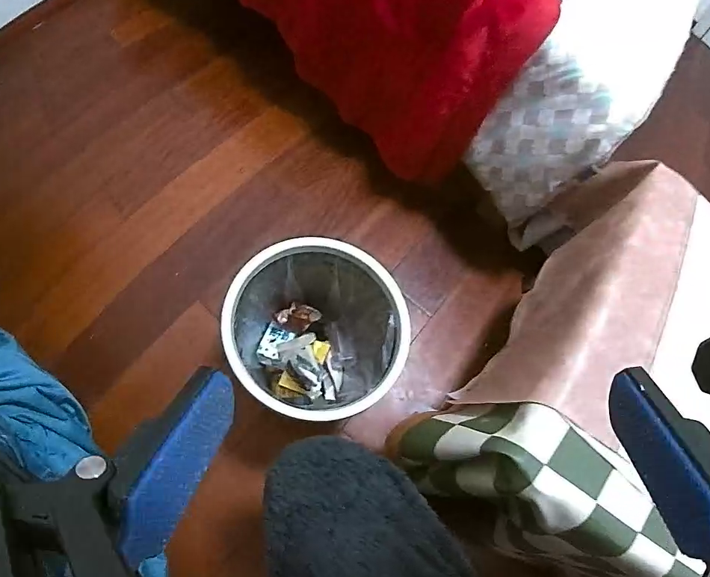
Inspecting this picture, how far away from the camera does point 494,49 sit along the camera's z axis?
0.629 metres

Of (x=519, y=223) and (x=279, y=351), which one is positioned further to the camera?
(x=519, y=223)

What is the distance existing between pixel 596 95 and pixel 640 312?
13.74 inches

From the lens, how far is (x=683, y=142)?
1.311 meters

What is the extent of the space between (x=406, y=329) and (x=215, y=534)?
512 mm

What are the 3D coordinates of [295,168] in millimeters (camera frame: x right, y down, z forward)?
(-136, -262, 990)

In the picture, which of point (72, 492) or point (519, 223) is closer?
point (72, 492)

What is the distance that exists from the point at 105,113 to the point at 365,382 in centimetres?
90.0

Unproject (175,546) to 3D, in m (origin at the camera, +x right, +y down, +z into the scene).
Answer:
(-0.333, 0.464, 0.683)

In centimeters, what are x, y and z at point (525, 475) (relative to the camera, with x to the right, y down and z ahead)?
(16.0, 18.9, 40.4)

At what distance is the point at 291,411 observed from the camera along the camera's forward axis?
55.0 cm

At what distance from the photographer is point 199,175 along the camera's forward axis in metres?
0.949

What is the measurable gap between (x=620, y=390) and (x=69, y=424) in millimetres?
739

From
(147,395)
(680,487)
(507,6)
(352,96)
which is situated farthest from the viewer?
(352,96)

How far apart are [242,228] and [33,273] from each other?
1.594 feet

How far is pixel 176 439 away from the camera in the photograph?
0.286 ft

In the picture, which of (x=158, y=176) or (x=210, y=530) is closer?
(x=210, y=530)

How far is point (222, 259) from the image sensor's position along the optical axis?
892 millimetres

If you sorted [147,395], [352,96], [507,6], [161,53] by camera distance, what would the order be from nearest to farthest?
[507,6] → [147,395] → [352,96] → [161,53]

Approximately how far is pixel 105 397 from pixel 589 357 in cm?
79.8

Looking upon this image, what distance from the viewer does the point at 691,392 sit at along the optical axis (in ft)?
1.499

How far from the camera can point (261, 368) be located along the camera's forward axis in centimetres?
75.1

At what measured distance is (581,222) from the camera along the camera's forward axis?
0.780 metres
